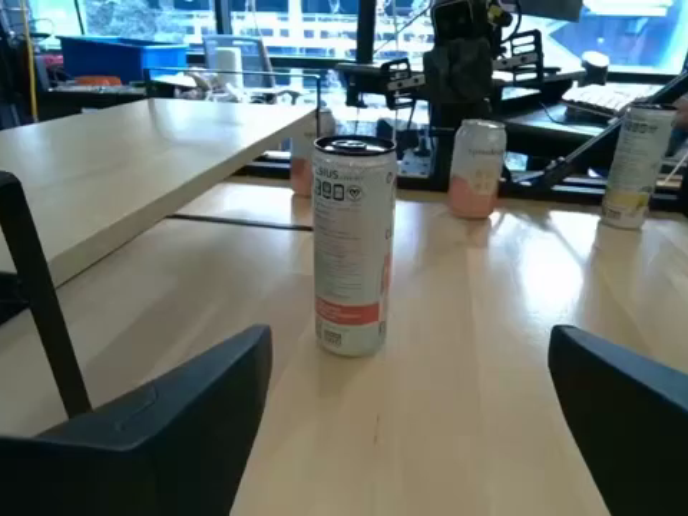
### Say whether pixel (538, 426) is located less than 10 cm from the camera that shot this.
no

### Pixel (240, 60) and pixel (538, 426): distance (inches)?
That's roughly 102 in.

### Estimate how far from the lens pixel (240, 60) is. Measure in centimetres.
The camera is 252 cm from pixel (240, 60).

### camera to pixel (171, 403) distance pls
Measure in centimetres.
I'd say 7 cm.

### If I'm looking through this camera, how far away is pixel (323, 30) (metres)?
Estimated at 3.04 m.

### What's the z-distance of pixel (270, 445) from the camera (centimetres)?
Estimated at 28 cm.

